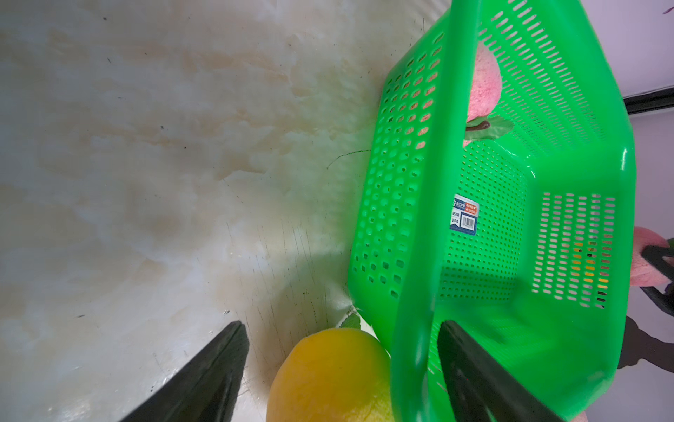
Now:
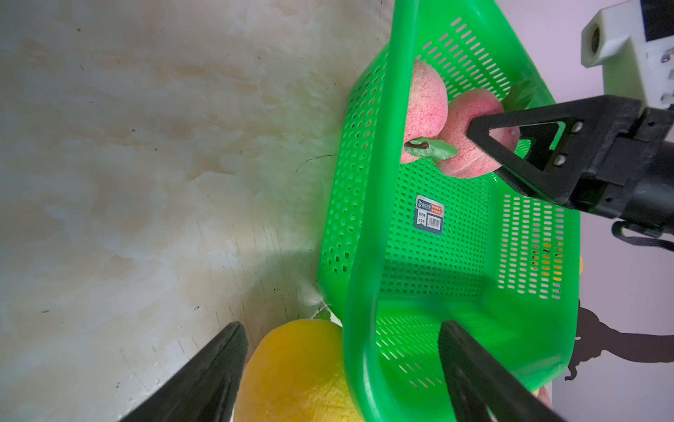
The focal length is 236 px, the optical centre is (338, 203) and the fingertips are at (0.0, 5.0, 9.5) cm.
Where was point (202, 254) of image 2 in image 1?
[232, 257]
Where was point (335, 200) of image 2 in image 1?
[368, 200]
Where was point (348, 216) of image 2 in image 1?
[377, 215]
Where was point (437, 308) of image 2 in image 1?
[466, 313]
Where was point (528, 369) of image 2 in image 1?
[568, 384]
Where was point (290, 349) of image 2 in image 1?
[324, 363]
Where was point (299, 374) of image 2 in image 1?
[336, 393]
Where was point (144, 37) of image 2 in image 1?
[171, 25]
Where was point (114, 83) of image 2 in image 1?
[142, 77]
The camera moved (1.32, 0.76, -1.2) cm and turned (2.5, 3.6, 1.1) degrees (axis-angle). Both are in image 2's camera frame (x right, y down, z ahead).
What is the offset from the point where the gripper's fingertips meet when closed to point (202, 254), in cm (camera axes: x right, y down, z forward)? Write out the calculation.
Same point in image 1: (232, 257)
Lens distortion: small
Without the rotation = (232, 257) rotated by (-2.5, -3.6, -1.1) degrees = (214, 272)
Shift in y = 272 − 254 = 18 px
Pixels from centre = 272 − 203 = 69 px
Depth = (focal length × move down − pixels from centre × move ahead) ÷ shift = (236 × 0.76 − 69 × (-1.2)) ÷ 18 = (179.36 − (-82.8)) ÷ 18 = 262.16 ÷ 18 = 14.6 cm
Right of the camera ≈ -8.4 cm
Down from the camera ≈ 3.0 cm
Offset = (right, down, depth) − fingertips = (-8.4, 3.0, 14.6) − (0.0, 5.0, 9.5) = (-8.4, -2.0, 5.1) cm
Between the fingers? no
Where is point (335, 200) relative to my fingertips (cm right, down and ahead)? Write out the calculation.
Same point in image 1: (368, 200)
Lens distortion: small
Without the rotation = (368, 200) rotated by (-2.5, -3.6, -1.1) degrees = (353, 210)
Shift in x = 353 − 335 = 18 px
Pixels from centre = 353 − 338 = 15 px
Depth = (focal length × move right − pixels from centre × move ahead) ÷ shift = (236 × 1.32 − 15 × (-1.2)) ÷ 18 = (311.52 − (-18)) ÷ 18 = 329.52 ÷ 18 = 18.3 cm
Right of the camera = (x − centre x) × depth ÷ focal length = (335 − 338) × 18.3 ÷ 236 = -0.2 cm
Down from the camera = (y − centre y) × depth ÷ focal length = (200 − 203) × 18.3 ÷ 236 = -0.2 cm
Offset = (right, down, depth) − fingertips = (-0.2, -0.2, 18.3) − (0.0, 5.0, 9.5) = (-0.2, -5.2, 8.8) cm
Between the fingers? no
